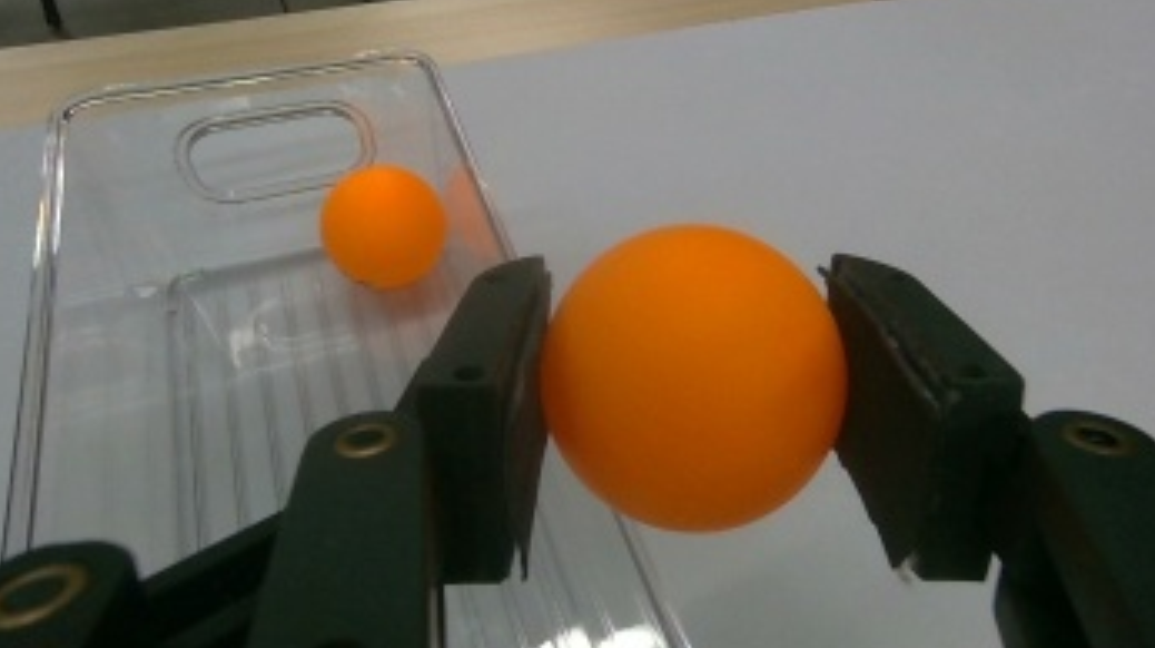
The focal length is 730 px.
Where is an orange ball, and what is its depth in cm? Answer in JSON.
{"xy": [385, 212], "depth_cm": 22.6}
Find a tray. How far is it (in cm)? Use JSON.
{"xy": [211, 345], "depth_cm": 23.1}
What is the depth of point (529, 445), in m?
0.08
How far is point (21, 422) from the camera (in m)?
0.13
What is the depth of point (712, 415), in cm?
7.6
